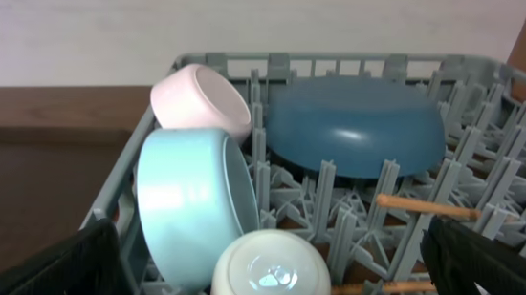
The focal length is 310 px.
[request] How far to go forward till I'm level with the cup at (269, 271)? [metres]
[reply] 0.036 m
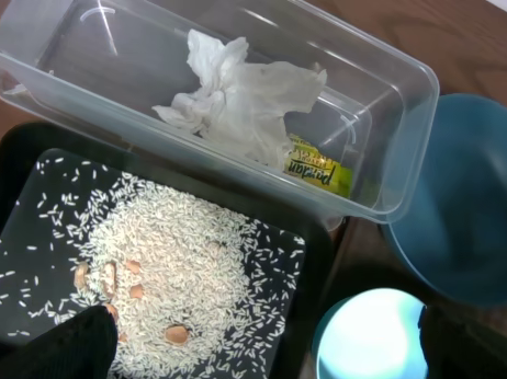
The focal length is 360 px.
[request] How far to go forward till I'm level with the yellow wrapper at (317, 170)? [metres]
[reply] 0.241 m
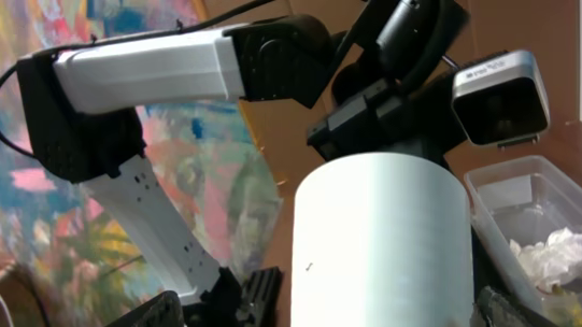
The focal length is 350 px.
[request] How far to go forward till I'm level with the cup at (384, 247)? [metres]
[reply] 0.023 m
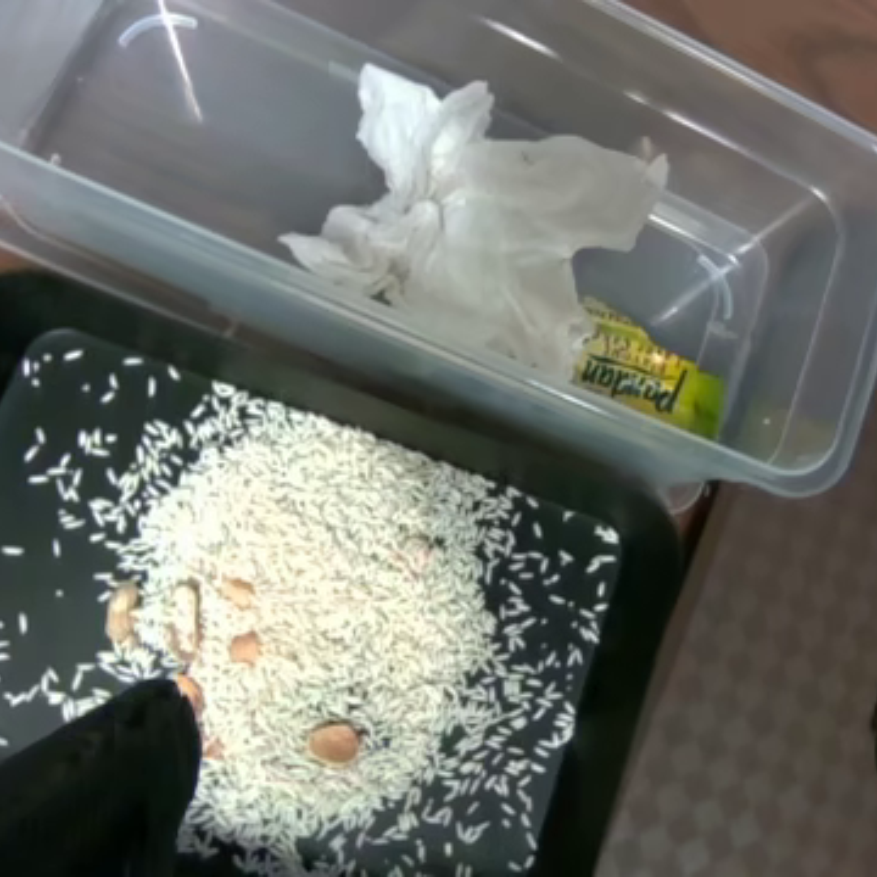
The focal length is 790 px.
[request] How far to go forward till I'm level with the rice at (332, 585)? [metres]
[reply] 0.181 m
